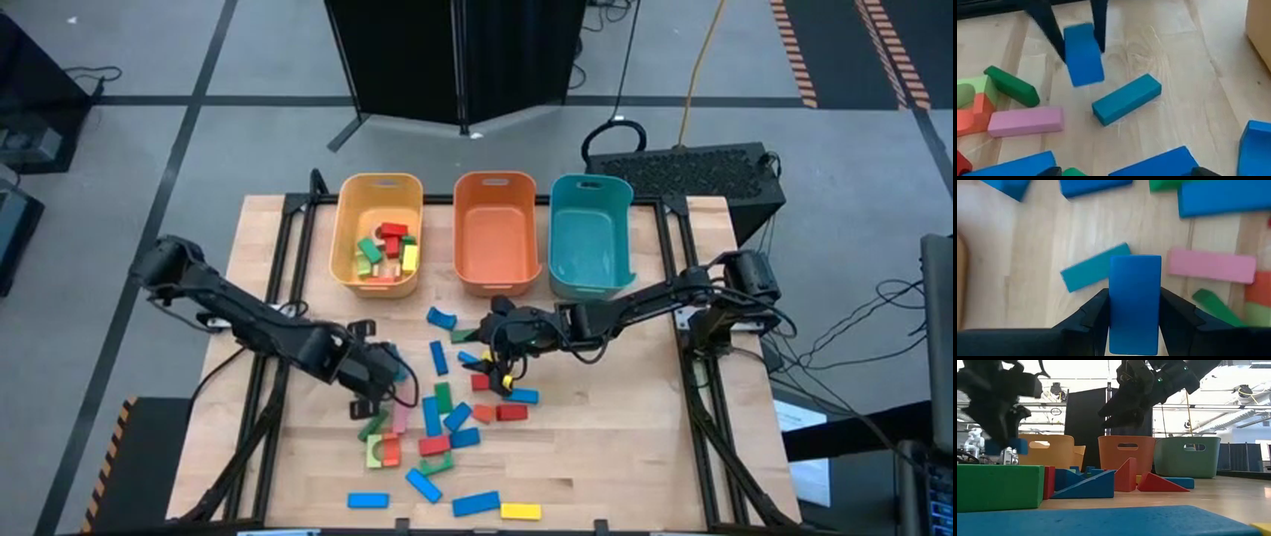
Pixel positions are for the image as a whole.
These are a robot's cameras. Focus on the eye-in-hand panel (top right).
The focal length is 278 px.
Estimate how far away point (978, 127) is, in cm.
29.1
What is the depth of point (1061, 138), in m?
0.278
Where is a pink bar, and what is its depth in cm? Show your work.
Location: (1024, 121)
Edge pixels: (989, 125), (1063, 117)
Apparent size = √((1063 − 989)² + (125 − 117)²) = 74 px
Actual size ≈ 7.7 cm
Depth = focal length × actual size ÷ apparent size = 278 × 7.7 ÷ 74 = 28.9 cm
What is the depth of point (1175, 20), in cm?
37.5
